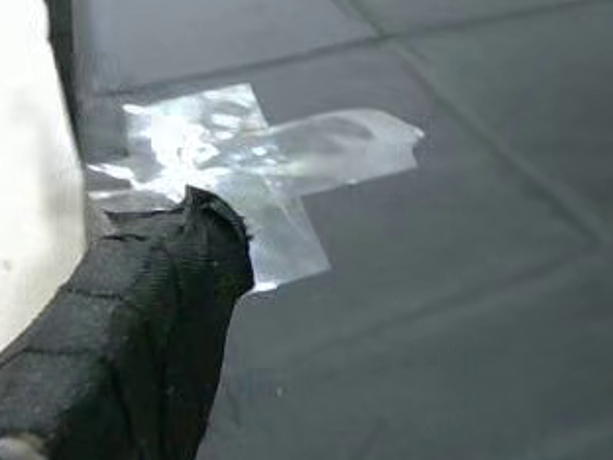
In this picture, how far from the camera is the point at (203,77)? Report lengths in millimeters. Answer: 379 mm
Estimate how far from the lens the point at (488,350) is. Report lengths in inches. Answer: 8.3 in
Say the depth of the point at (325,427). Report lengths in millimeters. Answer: 199 mm
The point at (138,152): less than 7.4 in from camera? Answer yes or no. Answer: no
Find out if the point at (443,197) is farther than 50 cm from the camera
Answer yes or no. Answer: no
